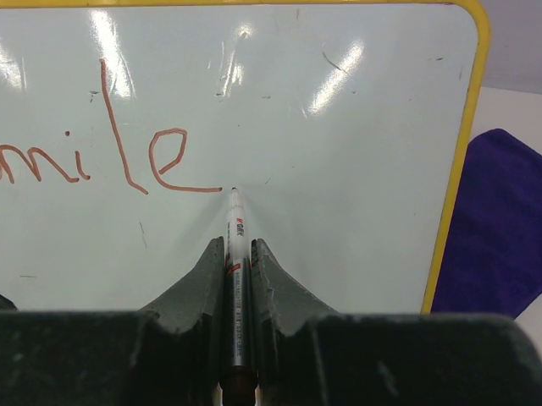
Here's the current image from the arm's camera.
Could you estimate how far the white marker at (235, 233) is from the camera? Answer in a sentence. -> Relative to the camera, the white marker at (235, 233) sits at a depth of 15.3 cm.
How long would a straight line from the spot at pixel (209, 167) to the purple cloth at (512, 228) be? Answer in a sentence. -> The segment joining the spot at pixel (209, 167) and the purple cloth at (512, 228) has a length of 32.6 cm.
Length of the straight line joining the white marker at (235, 233) and the spot at pixel (149, 77)? Answer in a sentence. -> The distance separating the white marker at (235, 233) and the spot at pixel (149, 77) is roughly 10.9 cm.
